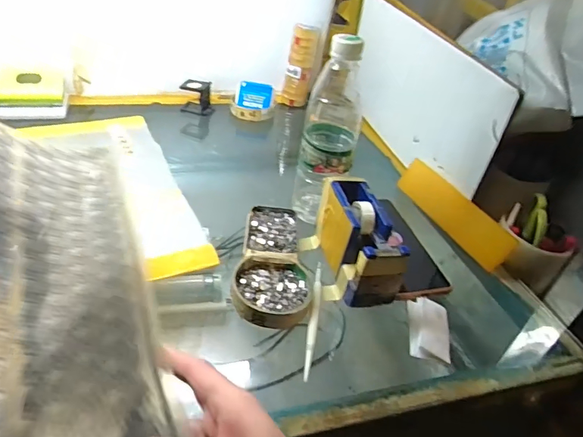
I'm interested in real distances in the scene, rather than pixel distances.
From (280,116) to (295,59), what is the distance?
12.5cm

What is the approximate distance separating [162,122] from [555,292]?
675mm

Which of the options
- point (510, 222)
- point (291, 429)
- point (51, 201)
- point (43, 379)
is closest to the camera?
point (43, 379)

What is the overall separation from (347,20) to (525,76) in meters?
0.396

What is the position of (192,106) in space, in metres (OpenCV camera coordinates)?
(-0.182, -0.206, 0.779)

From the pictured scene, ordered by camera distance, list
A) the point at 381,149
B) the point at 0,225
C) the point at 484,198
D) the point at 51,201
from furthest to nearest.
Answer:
the point at 381,149 → the point at 484,198 → the point at 51,201 → the point at 0,225

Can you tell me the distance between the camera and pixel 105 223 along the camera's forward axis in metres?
0.479

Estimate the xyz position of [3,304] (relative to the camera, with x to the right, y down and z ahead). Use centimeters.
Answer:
(-25.7, 7.7, 37.7)

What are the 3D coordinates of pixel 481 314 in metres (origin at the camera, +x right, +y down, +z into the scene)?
(0.257, 0.129, 0.622)

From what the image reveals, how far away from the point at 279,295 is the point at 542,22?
0.481m

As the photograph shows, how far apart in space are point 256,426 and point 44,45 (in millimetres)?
811

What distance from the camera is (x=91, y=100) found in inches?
29.73

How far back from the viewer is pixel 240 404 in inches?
9.76

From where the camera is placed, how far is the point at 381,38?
0.771m

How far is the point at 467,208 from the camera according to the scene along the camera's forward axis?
1.893 ft

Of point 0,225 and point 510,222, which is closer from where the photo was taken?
point 0,225

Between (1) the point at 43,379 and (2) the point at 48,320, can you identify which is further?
(2) the point at 48,320

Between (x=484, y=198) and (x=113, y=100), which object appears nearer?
(x=484, y=198)

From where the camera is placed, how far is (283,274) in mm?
474

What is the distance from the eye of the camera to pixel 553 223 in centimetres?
58.6

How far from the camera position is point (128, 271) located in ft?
1.293

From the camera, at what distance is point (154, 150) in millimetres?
637

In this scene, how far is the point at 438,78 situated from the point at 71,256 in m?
0.542
